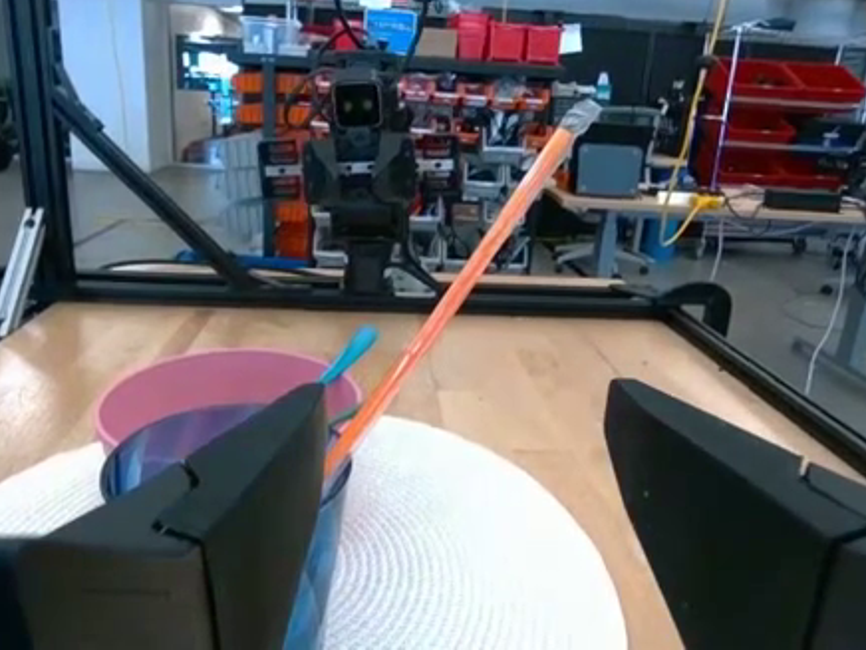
How far is the pink bowl seen at (215, 378) displaced sideways from the gripper fingers (inches)?
left: 5.3 in

What distance along the pointing axis separates the jaws from the pink bowl seen at (215, 378) (inches)?
11.3 in

